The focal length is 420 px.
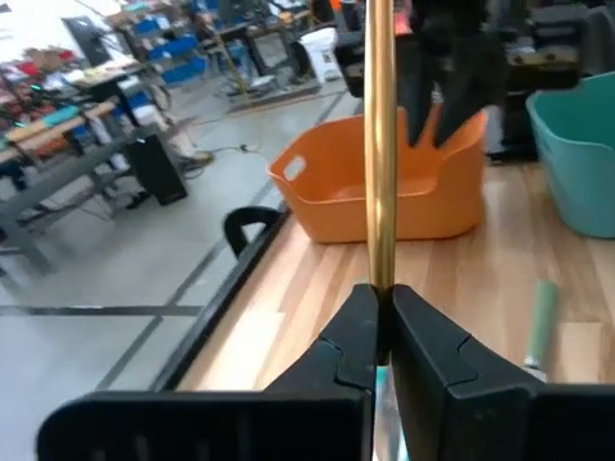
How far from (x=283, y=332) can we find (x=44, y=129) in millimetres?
3696

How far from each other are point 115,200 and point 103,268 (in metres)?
1.26

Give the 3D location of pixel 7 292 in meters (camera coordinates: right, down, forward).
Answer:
(-2.153, 0.448, 3.154)

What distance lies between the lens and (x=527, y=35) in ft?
0.89

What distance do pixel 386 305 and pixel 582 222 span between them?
0.41m

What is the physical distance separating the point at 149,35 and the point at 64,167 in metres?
2.57

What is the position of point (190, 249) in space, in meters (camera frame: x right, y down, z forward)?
(-0.764, 0.123, 2.805)

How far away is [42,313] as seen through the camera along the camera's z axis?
270.2 centimetres

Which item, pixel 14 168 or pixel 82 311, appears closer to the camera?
pixel 82 311

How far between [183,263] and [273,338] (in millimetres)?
2328

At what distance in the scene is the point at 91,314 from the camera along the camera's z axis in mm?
2490

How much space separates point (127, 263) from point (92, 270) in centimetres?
27.2

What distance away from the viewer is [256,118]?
5138 mm

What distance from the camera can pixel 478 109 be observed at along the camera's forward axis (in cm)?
30.2

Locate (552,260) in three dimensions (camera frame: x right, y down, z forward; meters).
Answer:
(0.256, 0.031, 0.410)

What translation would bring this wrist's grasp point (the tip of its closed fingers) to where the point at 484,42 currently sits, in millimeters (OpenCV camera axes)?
(102, -149, 166)

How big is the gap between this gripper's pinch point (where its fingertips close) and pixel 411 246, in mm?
423

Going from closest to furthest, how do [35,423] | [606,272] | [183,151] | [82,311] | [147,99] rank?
[606,272], [35,423], [82,311], [183,151], [147,99]

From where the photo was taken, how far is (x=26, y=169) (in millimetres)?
3458

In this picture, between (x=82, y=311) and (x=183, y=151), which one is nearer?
(x=82, y=311)

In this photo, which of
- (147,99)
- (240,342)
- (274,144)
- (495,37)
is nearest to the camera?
(495,37)

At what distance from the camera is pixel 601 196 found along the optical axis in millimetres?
371

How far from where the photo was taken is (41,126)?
3482mm

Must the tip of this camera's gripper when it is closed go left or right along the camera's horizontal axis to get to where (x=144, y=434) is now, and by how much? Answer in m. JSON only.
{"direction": "left", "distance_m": 0.034}

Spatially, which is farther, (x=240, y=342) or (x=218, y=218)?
(x=218, y=218)

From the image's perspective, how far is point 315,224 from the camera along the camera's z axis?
561 millimetres

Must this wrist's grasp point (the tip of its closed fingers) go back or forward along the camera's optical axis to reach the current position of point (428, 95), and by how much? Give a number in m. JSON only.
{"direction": "forward", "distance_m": 0.206}
